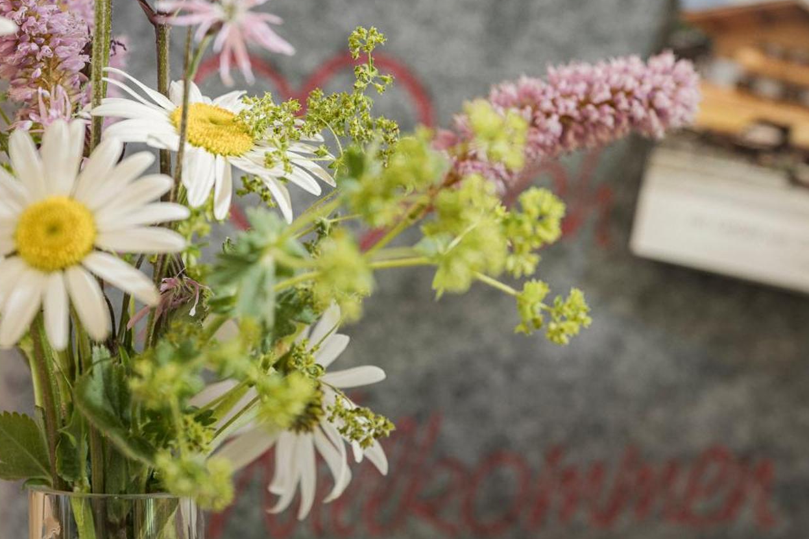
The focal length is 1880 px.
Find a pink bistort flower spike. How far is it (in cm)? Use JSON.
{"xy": [585, 109], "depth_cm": 41.4}
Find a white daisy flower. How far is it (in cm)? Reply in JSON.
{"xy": [211, 143], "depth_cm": 40.3}
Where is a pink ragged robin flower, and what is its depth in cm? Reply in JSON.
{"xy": [231, 9], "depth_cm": 36.1}
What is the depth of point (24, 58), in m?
0.402
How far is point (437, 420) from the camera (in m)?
0.655
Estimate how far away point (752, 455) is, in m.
0.672
